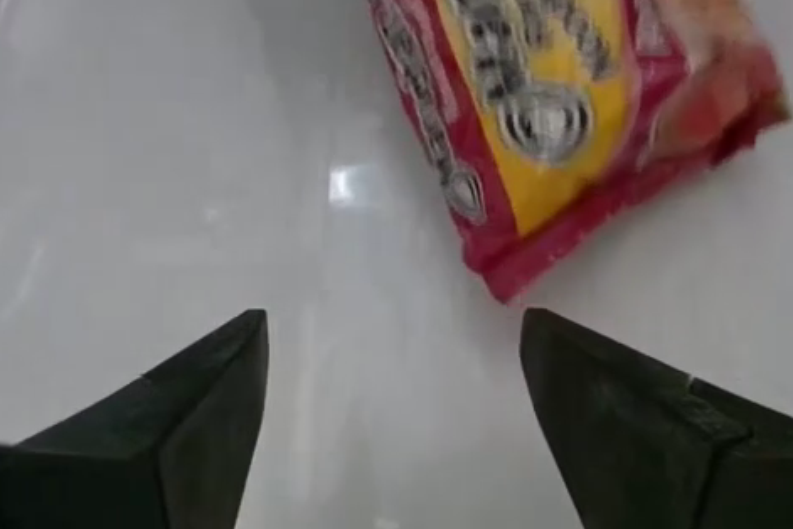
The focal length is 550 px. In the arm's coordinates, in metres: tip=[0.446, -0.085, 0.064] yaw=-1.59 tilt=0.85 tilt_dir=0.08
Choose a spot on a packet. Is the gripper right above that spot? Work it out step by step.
Packet: at (578, 54)
Where the gripper would land: (407, 406)
Error right in the image ~ 0.050 m
Error up in the image ~ 0.073 m
Image right, in the arm's axes = (cos(yaw), sin(yaw)) = (cos(-1.59), sin(-1.59)) = (-0.019, -1.000)
Image up, in the arm's axes = (-sin(yaw), cos(yaw)) = (1.000, -0.019)
Move = error right * image right + error up * image up = 0.050 * (-0.019, -1.000) + 0.073 * (1.000, -0.019) = (0.072, -0.051) m
Goal = tip + move = (0.446, -0.085) + (0.072, -0.051) = (0.518, -0.136) m
Distance to move = sqrt(0.072**2 + (-0.051)**2) = 0.088 m
Lined up (within 0.02 m)? 0.088 >= 0.02, so no
